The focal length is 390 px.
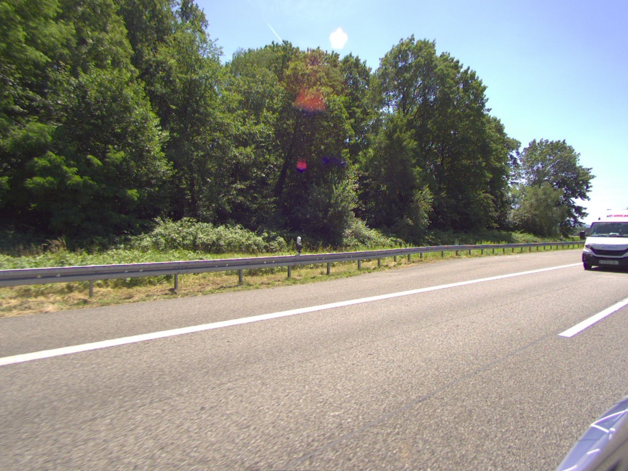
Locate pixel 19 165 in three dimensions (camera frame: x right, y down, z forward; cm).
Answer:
(-1669, -381, 2107)

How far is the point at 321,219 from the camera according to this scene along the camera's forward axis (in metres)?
32.0

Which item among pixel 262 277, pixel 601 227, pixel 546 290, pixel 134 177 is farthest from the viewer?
pixel 134 177

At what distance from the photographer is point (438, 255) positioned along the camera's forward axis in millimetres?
23048

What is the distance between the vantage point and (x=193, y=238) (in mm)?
25050

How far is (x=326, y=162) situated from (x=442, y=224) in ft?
71.9

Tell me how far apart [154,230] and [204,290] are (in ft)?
50.9

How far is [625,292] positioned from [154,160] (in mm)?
25139

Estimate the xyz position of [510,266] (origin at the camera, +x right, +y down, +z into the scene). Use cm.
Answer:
(844, 129, 1734)

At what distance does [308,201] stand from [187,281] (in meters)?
26.4

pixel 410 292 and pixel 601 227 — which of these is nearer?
pixel 410 292

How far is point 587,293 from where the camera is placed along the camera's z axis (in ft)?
32.5

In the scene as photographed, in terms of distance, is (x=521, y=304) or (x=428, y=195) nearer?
(x=521, y=304)

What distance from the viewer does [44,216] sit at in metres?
23.0

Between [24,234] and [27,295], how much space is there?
1451 cm

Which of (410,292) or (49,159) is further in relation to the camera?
(49,159)

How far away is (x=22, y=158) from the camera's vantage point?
20.9m

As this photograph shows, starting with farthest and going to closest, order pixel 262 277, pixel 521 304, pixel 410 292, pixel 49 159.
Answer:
pixel 49 159, pixel 262 277, pixel 410 292, pixel 521 304

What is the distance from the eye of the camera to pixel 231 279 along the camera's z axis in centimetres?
1108

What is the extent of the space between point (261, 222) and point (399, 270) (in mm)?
23539

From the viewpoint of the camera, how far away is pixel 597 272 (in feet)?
49.6

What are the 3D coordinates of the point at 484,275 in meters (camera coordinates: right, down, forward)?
(5.75, 1.30, 13.56)

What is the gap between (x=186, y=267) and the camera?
9.53 meters
